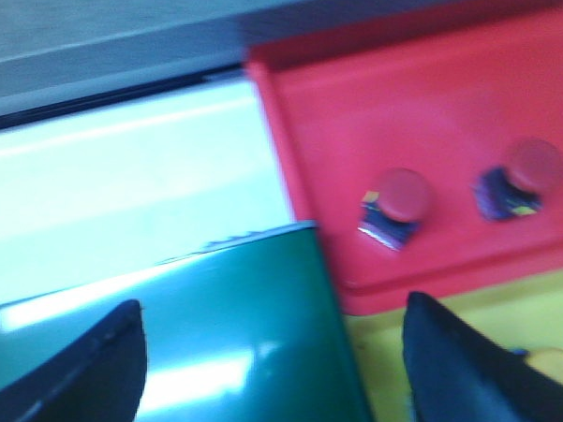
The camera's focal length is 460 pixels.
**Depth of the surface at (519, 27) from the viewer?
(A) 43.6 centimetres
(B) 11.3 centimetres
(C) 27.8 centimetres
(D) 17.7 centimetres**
(A)

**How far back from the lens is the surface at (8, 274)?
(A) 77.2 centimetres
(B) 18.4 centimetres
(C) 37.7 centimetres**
(C)

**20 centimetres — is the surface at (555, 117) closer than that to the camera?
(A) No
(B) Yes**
(A)

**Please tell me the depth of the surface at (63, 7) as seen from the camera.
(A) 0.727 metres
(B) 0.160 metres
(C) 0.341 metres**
(C)

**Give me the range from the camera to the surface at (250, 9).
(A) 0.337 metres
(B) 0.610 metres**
(A)

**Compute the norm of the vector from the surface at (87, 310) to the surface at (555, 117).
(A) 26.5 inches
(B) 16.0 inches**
(B)

